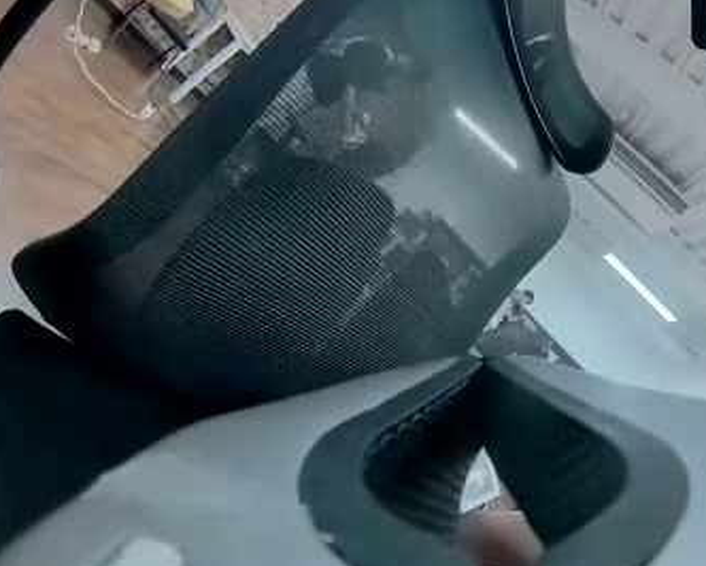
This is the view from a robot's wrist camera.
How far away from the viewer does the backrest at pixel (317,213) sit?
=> The depth is 25.4 centimeters.
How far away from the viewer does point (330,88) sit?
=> The depth is 21.3 centimeters.
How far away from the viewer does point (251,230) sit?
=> The depth is 23.8 centimeters.
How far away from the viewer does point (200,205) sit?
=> The depth is 21.6 centimeters.
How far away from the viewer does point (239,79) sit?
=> The depth is 18.8 centimeters.
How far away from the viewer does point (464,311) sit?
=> The depth is 40.0 centimeters.
